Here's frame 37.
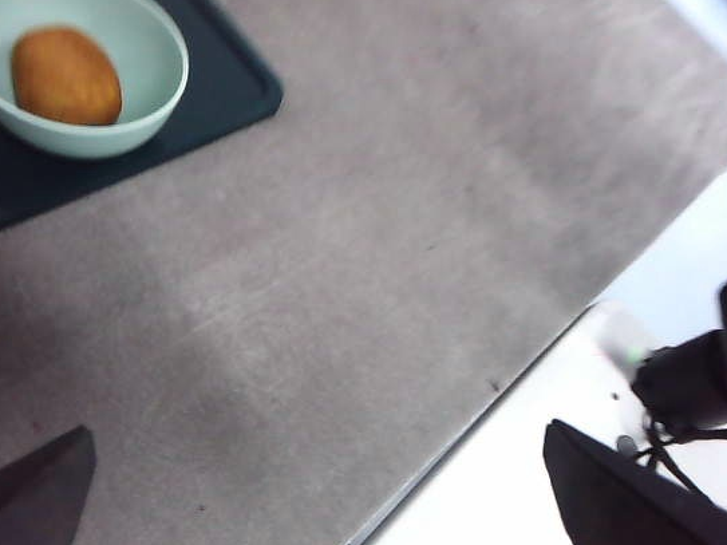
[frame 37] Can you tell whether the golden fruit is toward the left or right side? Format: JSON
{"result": "left"}
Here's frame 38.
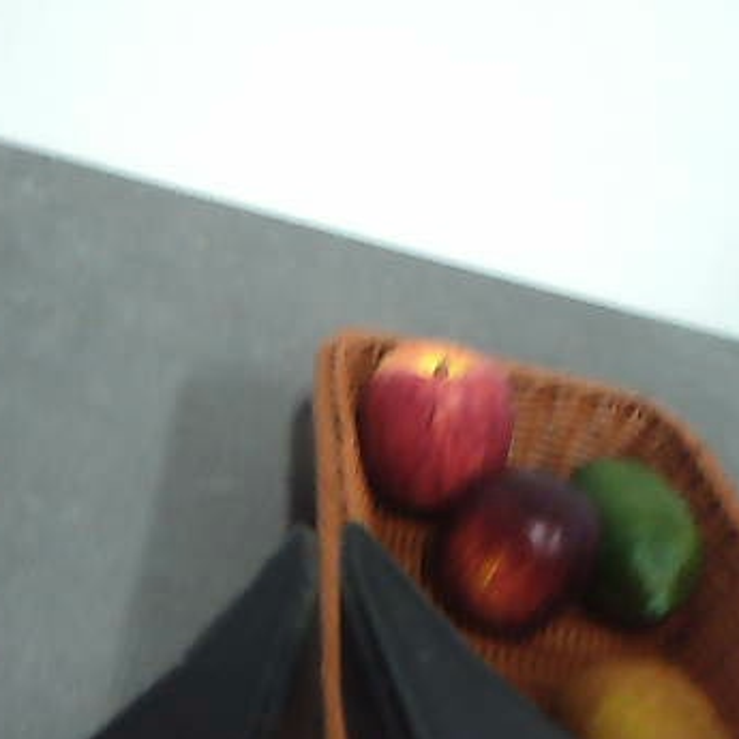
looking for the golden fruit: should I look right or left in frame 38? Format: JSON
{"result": "right"}
